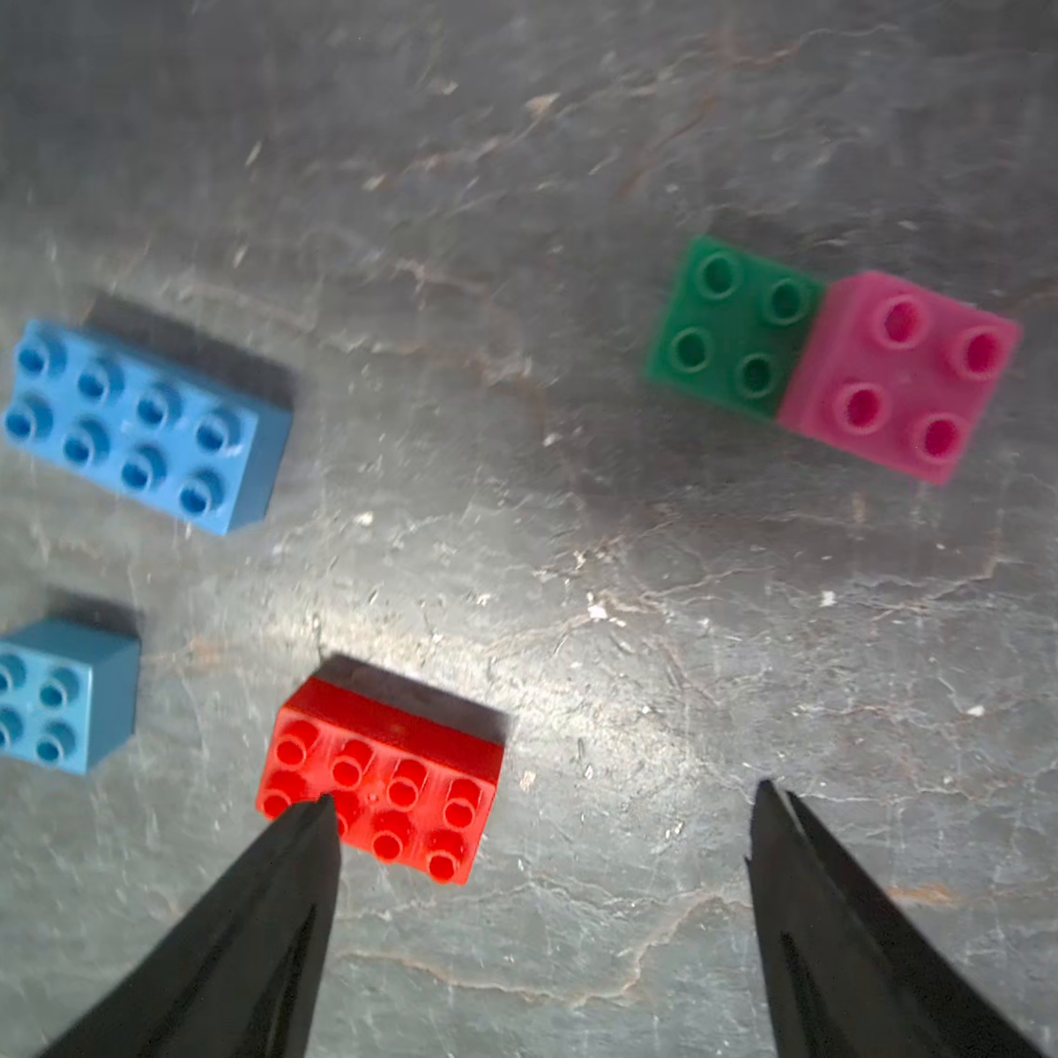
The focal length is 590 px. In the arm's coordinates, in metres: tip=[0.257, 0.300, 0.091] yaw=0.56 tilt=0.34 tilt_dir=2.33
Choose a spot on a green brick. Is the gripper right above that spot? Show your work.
Green brick: at (742, 306)
Spot straight below the gripper: (572, 662)
Offset right in the picture ≈ 0.038 m
Offset up in the picture ≈ 0.089 m
Picture right, in the arm's axes = (cos(yaw), sin(yaw)) = (cos(0.56), sin(0.56)) = (0.847, 0.531)
Picture up, in the arm's axes = (-sin(yaw), cos(yaw)) = (-0.531, 0.847)
Move = offset right × picture right + offset up × picture up = 0.038 × (0.847, 0.531) + 0.089 × (-0.531, 0.847) = (-0.015, 0.096) m
Target = tip + move = (0.257, 0.300) + (-0.015, 0.096) = (0.242, 0.396) m
Length of the move = √((-0.015)² + 0.096²) = 0.097 m
Lined up (within 0.02 m)? 0.097 ≥ 0.02, so no
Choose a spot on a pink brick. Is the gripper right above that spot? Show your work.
Pink brick: at (907, 354)
Spot straight below the gripper: (572, 662)
Offset right in the picture ≈ 0.066 m
Offset up in the picture ≈ 0.077 m
Picture right, in the arm's axes = (cos(yaw), sin(yaw)) = (cos(0.56), sin(0.56)) = (0.847, 0.531)
Picture up, in the arm's axes = (-sin(yaw), cos(yaw)) = (-0.531, 0.847)
Move = offset right × picture right + offset up × picture up = 0.066 × (0.847, 0.531) + 0.077 × (-0.531, 0.847) = (0.015, 0.100) m
Target = tip + move = (0.257, 0.300) + (0.015, 0.100) = (0.272, 0.400) m
Length of the move = √(0.015² + 0.100²) = 0.101 m
Lined up (within 0.02 m)? 0.101 ≥ 0.02, so no
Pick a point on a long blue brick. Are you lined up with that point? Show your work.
Long blue brick: at (119, 416)
Spot straight below the gripper: (572, 662)
Offset right in the picture ≈ -0.117 m
Offset up in the picture ≈ 0.066 m
Picture right, in the arm's axes = (cos(yaw), sin(yaw)) = (cos(0.56), sin(0.56)) = (0.847, 0.531)
Picture up, in the arm's axes = (-sin(yaw), cos(yaw)) = (-0.531, 0.847)
Move = offset right × picture right + offset up × picture up = -0.117 × (0.847, 0.531) + 0.066 × (-0.531, 0.847) = (-0.134, -0.006) m
Target = tip + move = (0.257, 0.300) + (-0.134, -0.006) = (0.123, 0.294) m
Length of the move = √((-0.134)² + (-0.006)²) = 0.134 m
Lined up (within 0.02 m)? 0.134 ≥ 0.02, so no
